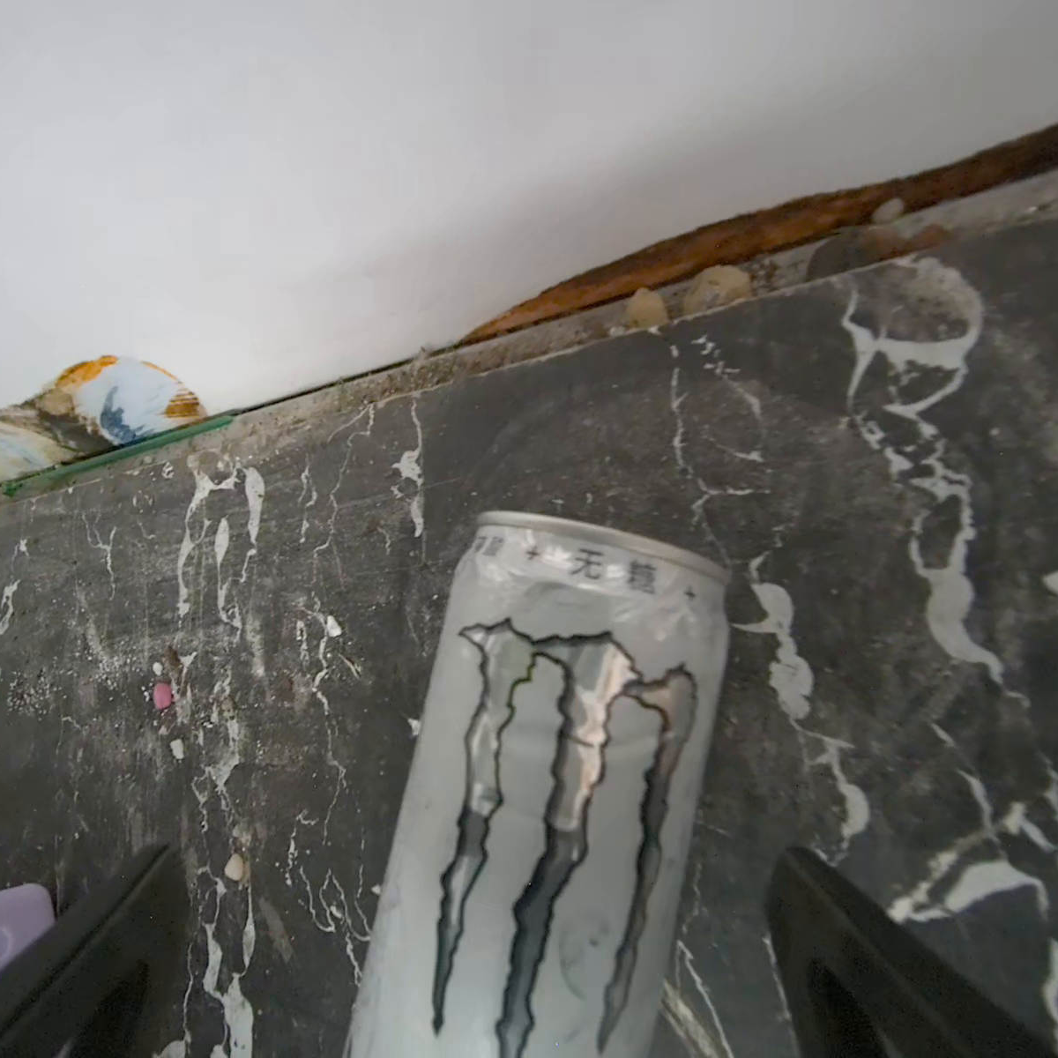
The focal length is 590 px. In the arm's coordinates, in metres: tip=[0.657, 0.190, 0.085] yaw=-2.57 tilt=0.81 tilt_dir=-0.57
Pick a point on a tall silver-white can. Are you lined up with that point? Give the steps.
Tall silver-white can: at (534, 875)
Spot straight below the gripper: (492, 866)
Error right in the image ≈ 0.008 m
Error up in the image ≈ -0.001 m
Image right, in the arm's axes = (cos(yaw), sin(yaw)) = (cos(-2.57), sin(-2.57)) = (-0.841, -0.541)
Image up, in the arm's axes = (-sin(yaw), cos(yaw)) = (0.541, -0.841)
Move = error right × image right + error up × image up = 0.008 × (-0.841, -0.541) + (-0.001) × (0.541, -0.841) = (-0.007, -0.003) m
Goal = tip + move = (0.657, 0.190) + (-0.007, -0.003) = (0.650, 0.187) m
Length of the move = √((-0.007)² + (-0.003)²) = 0.008 m
Lined up (within 0.02 m)? 0.008 < 0.02, so yes
